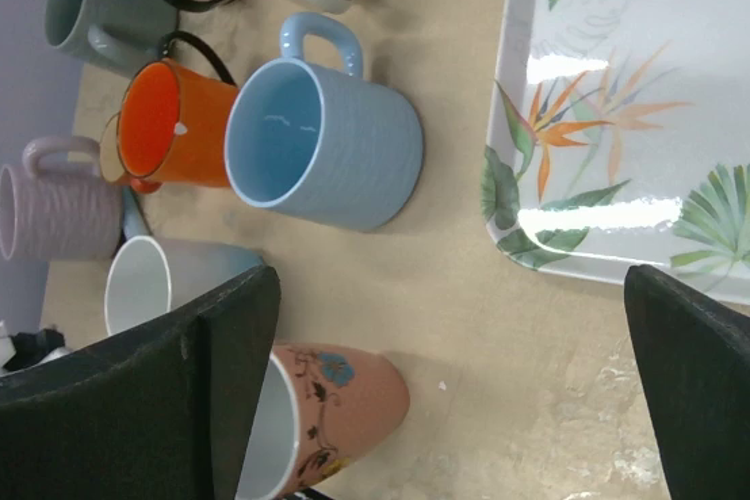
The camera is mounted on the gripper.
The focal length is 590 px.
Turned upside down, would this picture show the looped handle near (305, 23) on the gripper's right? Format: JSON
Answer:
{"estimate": "yes"}
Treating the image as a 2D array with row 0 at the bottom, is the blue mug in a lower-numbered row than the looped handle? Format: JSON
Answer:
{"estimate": "yes"}
